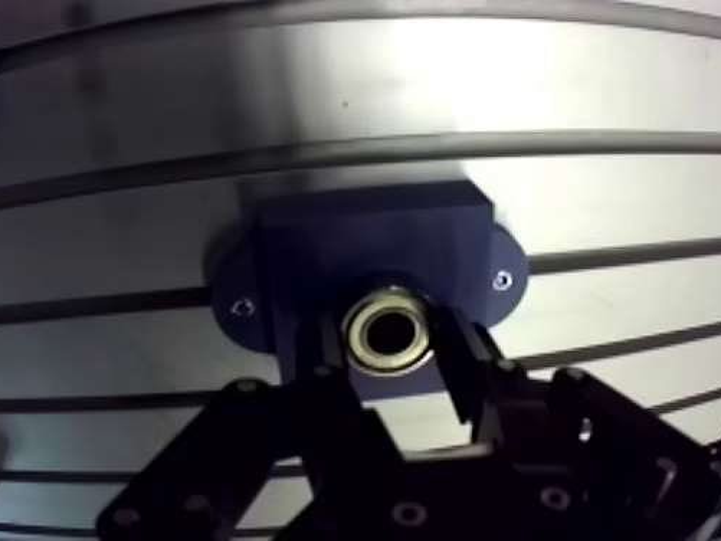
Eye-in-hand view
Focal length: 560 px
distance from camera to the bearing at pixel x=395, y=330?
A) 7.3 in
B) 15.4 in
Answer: A)
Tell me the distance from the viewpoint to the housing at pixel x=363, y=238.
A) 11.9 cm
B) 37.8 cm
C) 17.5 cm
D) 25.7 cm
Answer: C)
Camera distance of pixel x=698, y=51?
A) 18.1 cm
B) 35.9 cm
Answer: A)
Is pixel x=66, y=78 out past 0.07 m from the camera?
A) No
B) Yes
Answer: B)
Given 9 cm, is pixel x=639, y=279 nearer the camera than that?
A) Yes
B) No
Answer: B)
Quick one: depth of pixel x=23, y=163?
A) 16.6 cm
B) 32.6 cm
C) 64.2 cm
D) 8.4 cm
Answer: A)
